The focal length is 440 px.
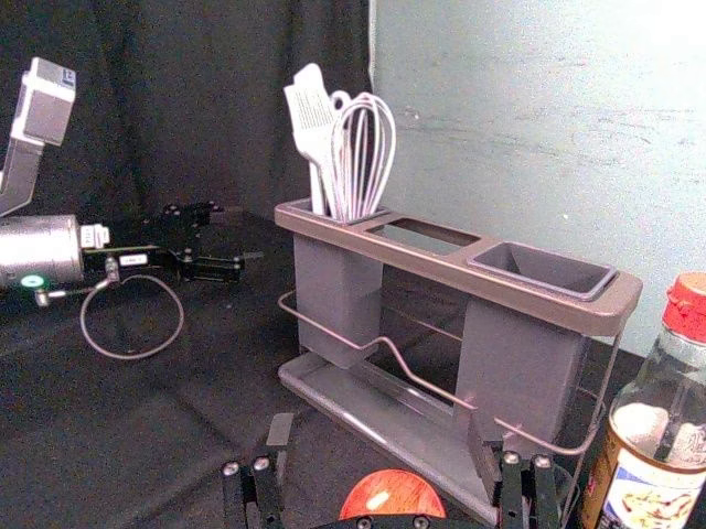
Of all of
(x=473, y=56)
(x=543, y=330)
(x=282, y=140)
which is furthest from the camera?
(x=282, y=140)

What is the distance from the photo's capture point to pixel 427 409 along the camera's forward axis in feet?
1.118

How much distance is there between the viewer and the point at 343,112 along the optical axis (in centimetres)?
29.1

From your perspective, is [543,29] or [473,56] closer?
[543,29]

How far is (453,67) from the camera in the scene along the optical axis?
2.630ft

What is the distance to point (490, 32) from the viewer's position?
73.7 centimetres

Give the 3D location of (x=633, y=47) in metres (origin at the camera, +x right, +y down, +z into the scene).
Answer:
(0.398, -0.309, 0.609)

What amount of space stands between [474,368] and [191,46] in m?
0.756

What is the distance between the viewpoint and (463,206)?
0.870 metres

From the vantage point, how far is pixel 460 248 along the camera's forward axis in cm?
27.7

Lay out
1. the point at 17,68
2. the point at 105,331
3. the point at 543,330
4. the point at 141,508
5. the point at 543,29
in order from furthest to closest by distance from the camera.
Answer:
1. the point at 543,29
2. the point at 17,68
3. the point at 105,331
4. the point at 141,508
5. the point at 543,330

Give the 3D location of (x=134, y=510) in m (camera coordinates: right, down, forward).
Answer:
(-0.140, 0.158, 0.277)

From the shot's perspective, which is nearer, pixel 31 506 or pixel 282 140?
pixel 31 506

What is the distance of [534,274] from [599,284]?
50 millimetres

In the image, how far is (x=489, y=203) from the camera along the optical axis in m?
0.830

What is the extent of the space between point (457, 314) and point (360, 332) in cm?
19.9

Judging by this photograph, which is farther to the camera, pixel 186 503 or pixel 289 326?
pixel 289 326

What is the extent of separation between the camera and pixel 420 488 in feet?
0.830

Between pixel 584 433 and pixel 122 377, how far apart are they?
15.61 inches

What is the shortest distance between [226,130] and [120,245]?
53.1cm

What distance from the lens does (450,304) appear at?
521mm

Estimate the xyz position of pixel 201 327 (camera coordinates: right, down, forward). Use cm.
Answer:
(-16.3, 6.7, 46.8)

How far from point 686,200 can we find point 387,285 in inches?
17.85
